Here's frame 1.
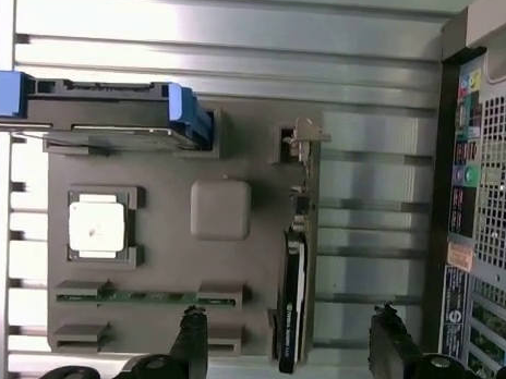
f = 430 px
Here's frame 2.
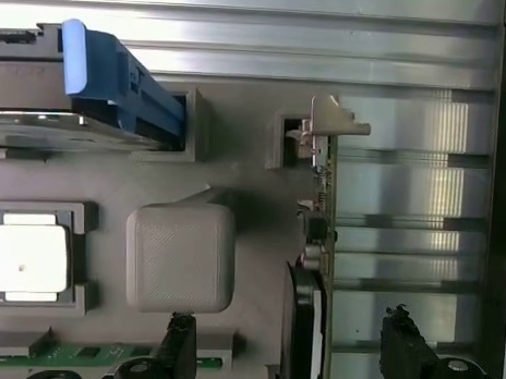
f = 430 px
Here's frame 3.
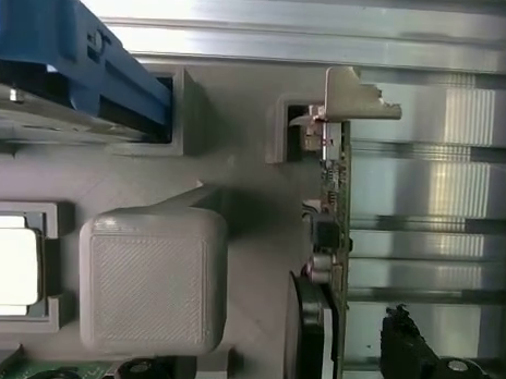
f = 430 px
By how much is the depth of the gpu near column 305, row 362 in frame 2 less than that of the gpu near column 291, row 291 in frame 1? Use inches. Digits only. 4
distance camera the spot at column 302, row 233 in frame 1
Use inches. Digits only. 11
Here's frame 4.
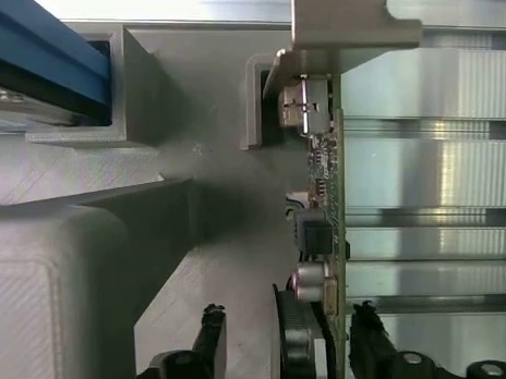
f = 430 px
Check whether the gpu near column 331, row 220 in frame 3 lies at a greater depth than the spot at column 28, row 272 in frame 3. No
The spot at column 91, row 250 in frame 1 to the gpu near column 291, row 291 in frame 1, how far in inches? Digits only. 6
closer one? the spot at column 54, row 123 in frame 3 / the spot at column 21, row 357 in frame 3 spot at column 54, row 123 in frame 3
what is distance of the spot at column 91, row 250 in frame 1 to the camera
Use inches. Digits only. 13
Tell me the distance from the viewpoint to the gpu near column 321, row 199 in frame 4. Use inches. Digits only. 5
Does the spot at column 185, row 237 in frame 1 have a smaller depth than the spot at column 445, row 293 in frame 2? No
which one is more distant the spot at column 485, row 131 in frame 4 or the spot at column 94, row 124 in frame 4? spot at column 485, row 131 in frame 4
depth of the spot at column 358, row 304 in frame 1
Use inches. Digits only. 14
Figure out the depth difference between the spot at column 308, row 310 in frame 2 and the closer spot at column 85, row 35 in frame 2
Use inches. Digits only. 3
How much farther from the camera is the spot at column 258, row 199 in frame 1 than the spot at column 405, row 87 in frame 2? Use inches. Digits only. 4
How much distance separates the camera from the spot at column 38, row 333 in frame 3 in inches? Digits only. 9
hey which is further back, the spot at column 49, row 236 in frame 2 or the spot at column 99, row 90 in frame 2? spot at column 49, row 236 in frame 2
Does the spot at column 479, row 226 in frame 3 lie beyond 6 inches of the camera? Yes
